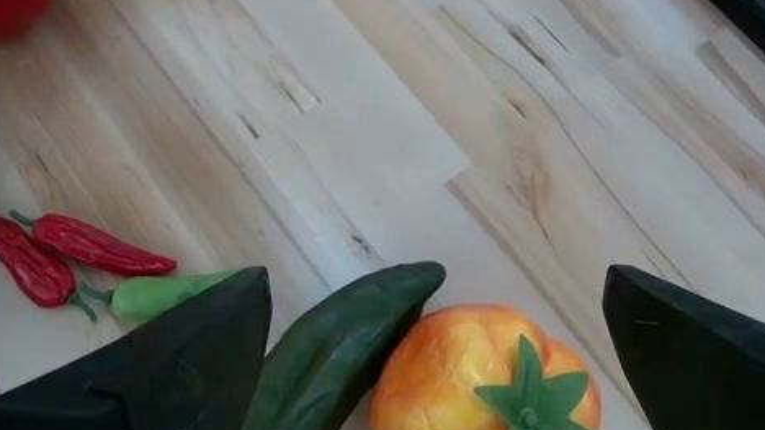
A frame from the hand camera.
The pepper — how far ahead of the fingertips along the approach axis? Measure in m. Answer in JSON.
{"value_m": 0.038}

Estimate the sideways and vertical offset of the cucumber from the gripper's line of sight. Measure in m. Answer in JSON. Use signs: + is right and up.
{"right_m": -0.034, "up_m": -0.070}

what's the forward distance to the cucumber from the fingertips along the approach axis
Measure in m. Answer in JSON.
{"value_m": 0.069}

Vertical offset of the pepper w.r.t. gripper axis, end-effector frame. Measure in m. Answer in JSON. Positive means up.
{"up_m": -0.061}

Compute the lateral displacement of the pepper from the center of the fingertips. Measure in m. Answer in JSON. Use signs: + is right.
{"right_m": 0.020}

